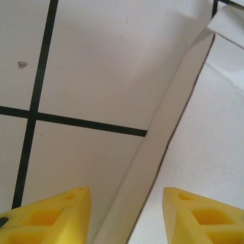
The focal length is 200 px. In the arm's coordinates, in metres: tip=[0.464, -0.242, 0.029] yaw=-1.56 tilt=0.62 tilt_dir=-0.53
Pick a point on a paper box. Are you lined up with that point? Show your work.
Paper box: pixel (225, 152)
Where the gripper would land if lowered straight down: (114, 186)
Offset right in the image ≈ 0.078 m
Offset up in the image ≈ 0.016 m
Image right, in the arm's axes = (cos(yaw), sin(yaw)) = (cos(-1.56), sin(-1.56)) = (0.011, -1.000)
Image up, in the arm's axes = (-sin(yaw), cos(yaw)) = (1.000, 0.011)
Move = offset right * image right + offset up * image up = 0.078 * (0.011, -1.000) + 0.016 * (1.000, 0.011) = (0.017, -0.078) m
New position = tip + move = (0.464, -0.242) + (0.017, -0.078) = (0.481, -0.320) m
Distance to move = sqrt(0.017^2 + (-0.078)^2) = 0.080 m
Lined up (within 0.02 m)? 0.080 >= 0.02, so no
